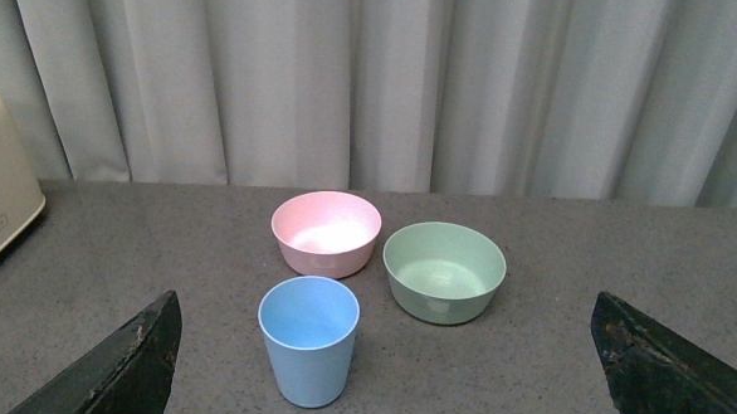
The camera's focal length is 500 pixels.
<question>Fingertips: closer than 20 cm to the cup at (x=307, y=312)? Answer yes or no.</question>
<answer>No.</answer>
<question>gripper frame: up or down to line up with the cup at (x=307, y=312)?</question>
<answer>Down.</answer>
